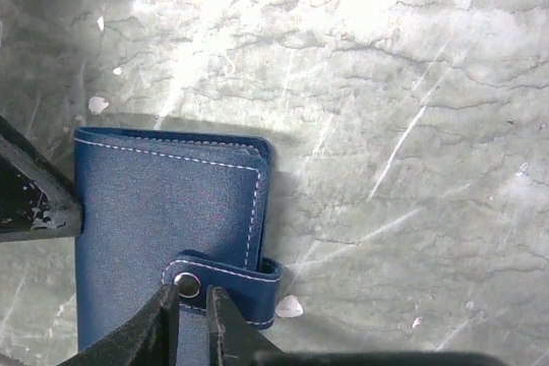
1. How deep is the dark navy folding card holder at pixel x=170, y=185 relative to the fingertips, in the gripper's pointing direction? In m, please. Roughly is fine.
0.03
